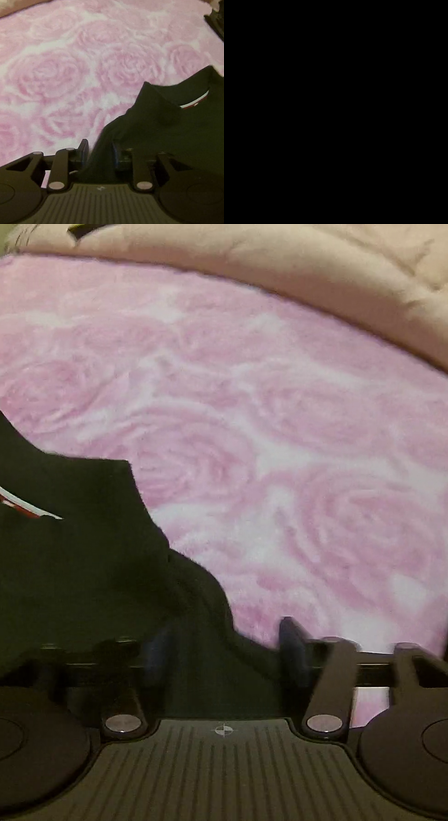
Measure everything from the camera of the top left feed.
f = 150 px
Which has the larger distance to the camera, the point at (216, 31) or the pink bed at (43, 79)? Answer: the point at (216, 31)
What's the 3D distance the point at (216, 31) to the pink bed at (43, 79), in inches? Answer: 20.6 inches
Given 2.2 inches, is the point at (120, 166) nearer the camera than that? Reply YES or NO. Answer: NO
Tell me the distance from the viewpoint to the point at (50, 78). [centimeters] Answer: 19.8 centimeters
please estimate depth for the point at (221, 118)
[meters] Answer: 0.189 meters
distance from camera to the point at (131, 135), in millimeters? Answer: 161 millimeters
